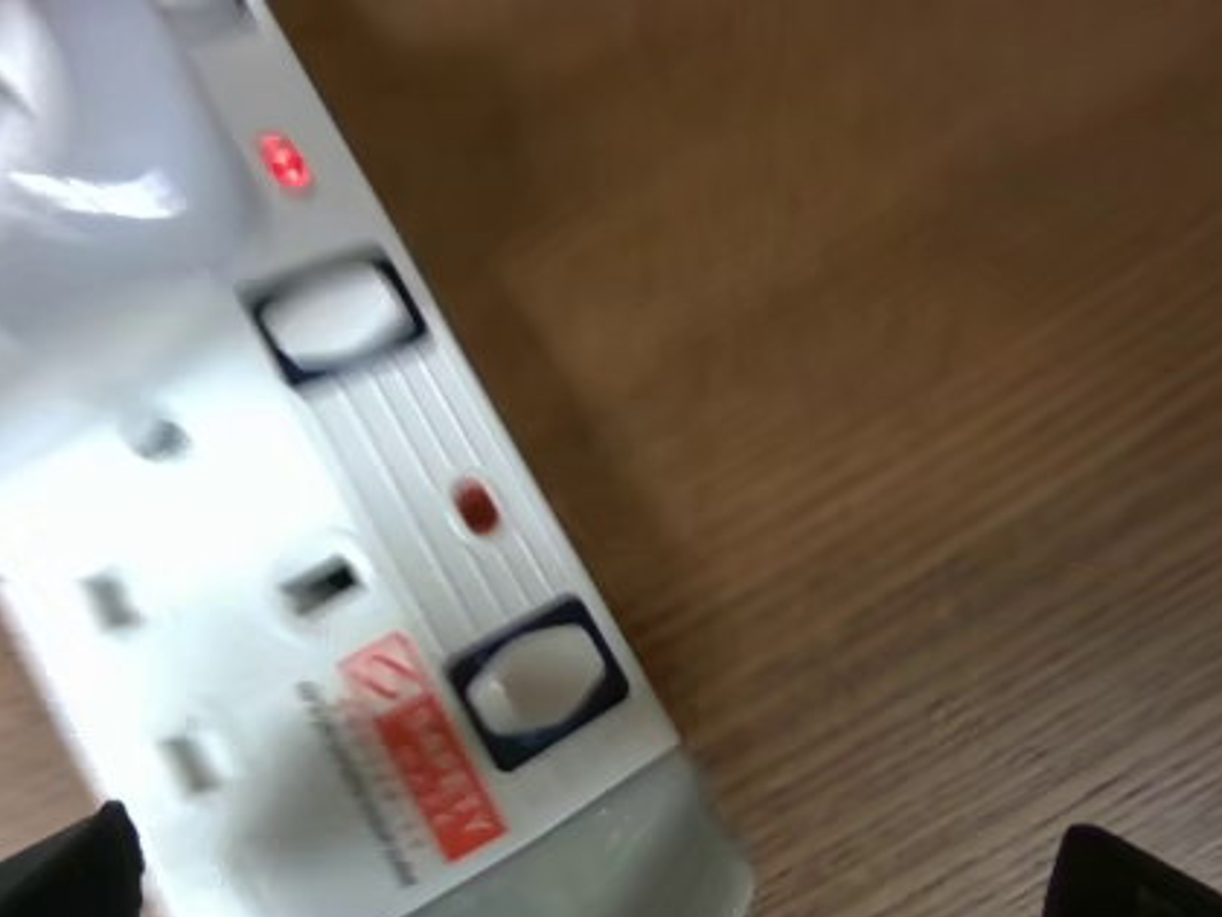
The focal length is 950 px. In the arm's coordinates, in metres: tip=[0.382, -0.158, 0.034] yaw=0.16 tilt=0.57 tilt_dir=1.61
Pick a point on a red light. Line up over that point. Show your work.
Red light: at (286, 161)
Spot straight below the gripper: (581, 827)
Offset right in the picture ≈ -0.040 m
Offset up in the picture ≈ 0.087 m
Picture right, in the arm's axes = (cos(yaw), sin(yaw)) = (cos(0.16), sin(0.16)) = (0.987, 0.159)
Picture up, in the arm's axes = (-sin(yaw), cos(yaw)) = (-0.159, 0.987)
Move = offset right * picture right + offset up * picture up = -0.040 * (0.987, 0.159) + 0.087 * (-0.159, 0.987) = (-0.053, 0.080) m
New position = tip + move = (0.382, -0.158) + (-0.053, 0.080) = (0.329, -0.078) m
Length of the move = sqrt((-0.053)^2 + 0.080^2) = 0.096 m
Lined up before moving (within 0.02 m)? 0.096 >= 0.02, so no
